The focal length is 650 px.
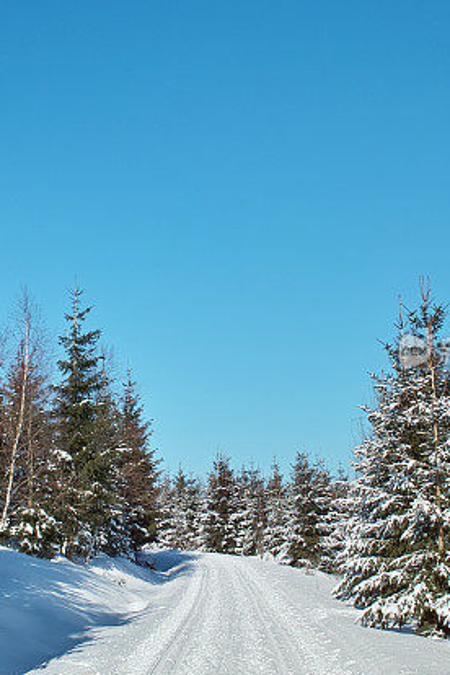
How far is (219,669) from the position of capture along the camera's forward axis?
417 inches

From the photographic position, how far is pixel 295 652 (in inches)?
472

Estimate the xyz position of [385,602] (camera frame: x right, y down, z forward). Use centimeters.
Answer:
(375, 625, 1516)

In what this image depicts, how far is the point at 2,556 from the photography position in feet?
58.4

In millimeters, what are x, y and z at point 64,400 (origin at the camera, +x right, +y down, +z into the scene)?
(-6787, 2736, 27414)

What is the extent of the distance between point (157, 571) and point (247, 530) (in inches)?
1025

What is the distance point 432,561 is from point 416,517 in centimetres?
104

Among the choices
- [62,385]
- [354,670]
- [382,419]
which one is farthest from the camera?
[62,385]

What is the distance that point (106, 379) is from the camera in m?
29.7

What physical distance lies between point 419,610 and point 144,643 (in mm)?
6231

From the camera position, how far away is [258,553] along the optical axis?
6295cm

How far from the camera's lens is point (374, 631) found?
568 inches

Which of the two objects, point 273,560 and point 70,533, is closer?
point 70,533

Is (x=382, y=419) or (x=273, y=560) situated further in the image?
(x=273, y=560)

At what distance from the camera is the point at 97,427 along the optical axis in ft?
87.9

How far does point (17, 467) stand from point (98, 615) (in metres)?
8.73

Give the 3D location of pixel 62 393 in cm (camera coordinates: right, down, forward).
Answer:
(-688, 247, 2753)

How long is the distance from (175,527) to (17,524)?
45.9 metres

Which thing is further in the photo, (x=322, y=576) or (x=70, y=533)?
(x=322, y=576)

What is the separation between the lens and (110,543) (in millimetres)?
29146

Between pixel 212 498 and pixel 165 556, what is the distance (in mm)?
14720

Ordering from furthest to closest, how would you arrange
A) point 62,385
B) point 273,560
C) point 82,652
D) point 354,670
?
point 273,560 → point 62,385 → point 82,652 → point 354,670

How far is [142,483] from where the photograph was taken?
1397 inches
